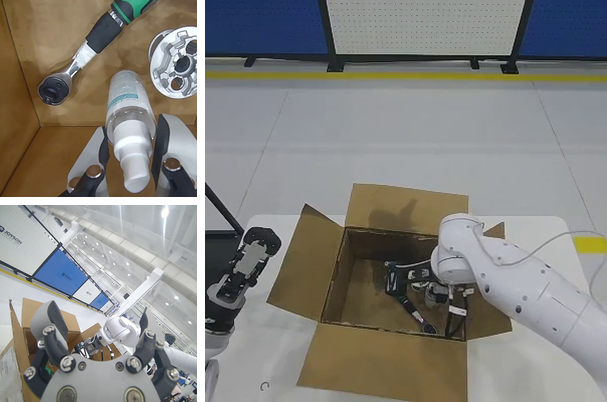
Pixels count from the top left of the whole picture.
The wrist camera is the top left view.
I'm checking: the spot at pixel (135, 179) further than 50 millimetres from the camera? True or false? True.
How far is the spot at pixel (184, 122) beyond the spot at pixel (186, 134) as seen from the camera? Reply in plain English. Roughly 127 millimetres farther from the camera.
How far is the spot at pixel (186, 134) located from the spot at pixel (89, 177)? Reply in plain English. Somewhere around 59 millimetres.
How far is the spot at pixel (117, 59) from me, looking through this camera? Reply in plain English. The spot at pixel (117, 59) sits about 191 millimetres away.
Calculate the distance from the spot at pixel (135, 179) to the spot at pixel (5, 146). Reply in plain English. About 137 millimetres apart.
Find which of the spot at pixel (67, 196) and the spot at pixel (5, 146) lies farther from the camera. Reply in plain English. The spot at pixel (5, 146).
